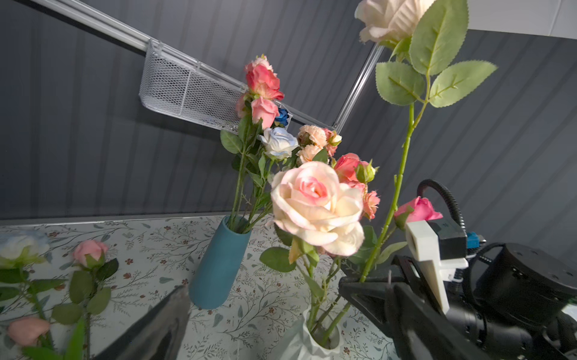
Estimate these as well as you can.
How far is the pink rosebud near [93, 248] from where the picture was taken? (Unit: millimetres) 447 mm
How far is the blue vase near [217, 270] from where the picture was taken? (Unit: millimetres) 452 mm
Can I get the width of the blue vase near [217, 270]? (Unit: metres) 0.085 m
